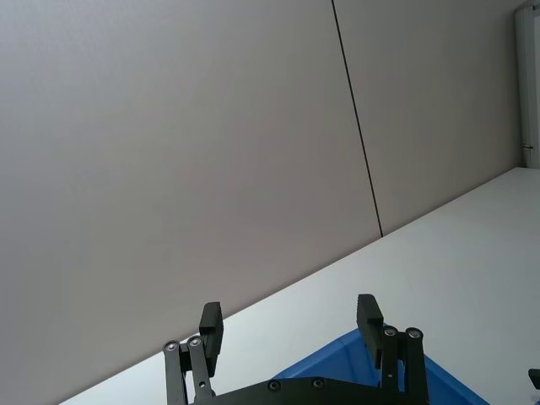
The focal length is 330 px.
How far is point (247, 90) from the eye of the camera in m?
0.527

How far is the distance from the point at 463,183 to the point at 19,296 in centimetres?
86.3

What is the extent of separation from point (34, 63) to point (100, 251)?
0.839 feet

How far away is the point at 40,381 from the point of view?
18.34 inches

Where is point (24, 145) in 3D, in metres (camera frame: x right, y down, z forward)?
(-0.312, -0.065, 0.416)

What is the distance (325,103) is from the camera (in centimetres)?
59.0

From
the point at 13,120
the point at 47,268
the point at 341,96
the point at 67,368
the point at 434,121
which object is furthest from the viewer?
the point at 434,121

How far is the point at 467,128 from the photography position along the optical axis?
74.1 centimetres

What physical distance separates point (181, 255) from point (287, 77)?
0.337m

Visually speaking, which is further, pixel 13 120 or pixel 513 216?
pixel 513 216

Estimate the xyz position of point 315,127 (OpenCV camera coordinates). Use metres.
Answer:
(0.079, -0.123, 0.589)

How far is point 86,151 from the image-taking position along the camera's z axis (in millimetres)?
446

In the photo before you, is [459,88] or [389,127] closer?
[389,127]

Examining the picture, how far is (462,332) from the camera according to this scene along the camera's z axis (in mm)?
404

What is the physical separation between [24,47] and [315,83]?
1.362ft

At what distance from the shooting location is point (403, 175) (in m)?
0.692

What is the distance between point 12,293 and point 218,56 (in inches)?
17.08

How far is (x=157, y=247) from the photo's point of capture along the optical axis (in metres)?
0.506

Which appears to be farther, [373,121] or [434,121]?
[434,121]

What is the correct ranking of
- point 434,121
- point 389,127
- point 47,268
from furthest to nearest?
point 434,121, point 389,127, point 47,268

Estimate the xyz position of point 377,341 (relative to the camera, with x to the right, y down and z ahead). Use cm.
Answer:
(5.0, 6.7, 15.5)

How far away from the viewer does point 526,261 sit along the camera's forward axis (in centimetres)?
49.2

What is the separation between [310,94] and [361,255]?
0.312 metres
